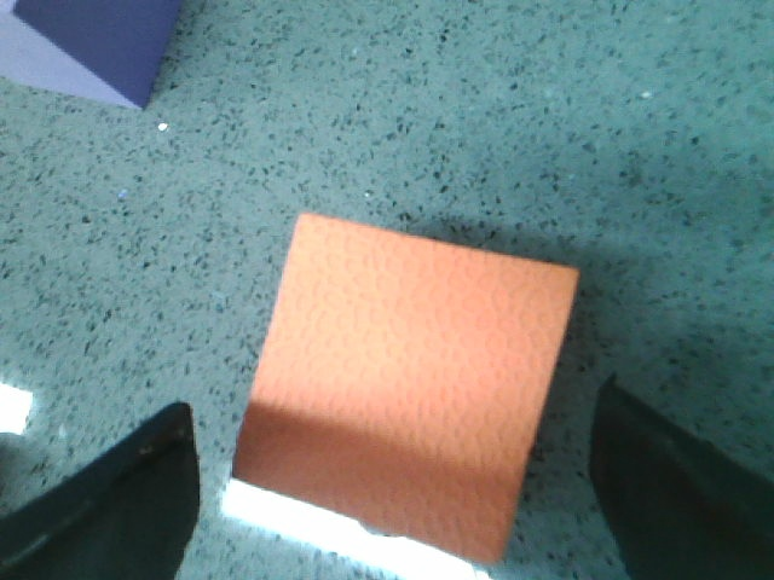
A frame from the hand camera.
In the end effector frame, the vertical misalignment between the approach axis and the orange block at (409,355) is 0.014 meters up.
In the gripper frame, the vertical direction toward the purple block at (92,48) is up.
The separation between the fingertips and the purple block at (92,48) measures 0.152 meters.
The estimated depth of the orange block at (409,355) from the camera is 0.119 meters.
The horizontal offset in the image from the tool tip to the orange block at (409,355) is 0.002 meters right.
